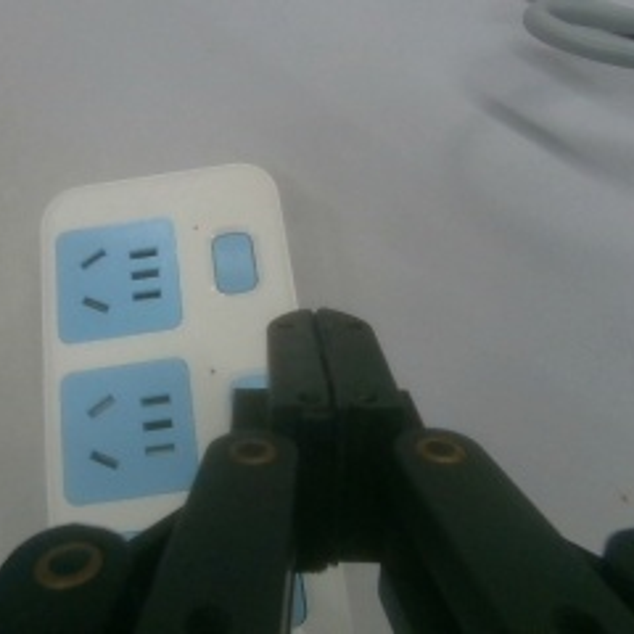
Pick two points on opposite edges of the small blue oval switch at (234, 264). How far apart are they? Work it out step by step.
True span ≈ 1.7 cm
Edges: (230, 233), (238, 291)
Span in pixels = √((238 - 230)² + (291 - 233)²) = 59 px
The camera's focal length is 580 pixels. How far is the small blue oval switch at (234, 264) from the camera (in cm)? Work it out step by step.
Depth = focal length · true span / span in pixels = 580 · 1.7 / 59 = 16.7 cm
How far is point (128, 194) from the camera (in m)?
0.17
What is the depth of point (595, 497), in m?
0.17
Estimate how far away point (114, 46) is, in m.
0.22
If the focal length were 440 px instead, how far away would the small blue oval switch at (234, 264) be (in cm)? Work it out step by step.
Depth = focal length · true span / span in pixels = 440 · 1.7 / 59 = 12.7 cm
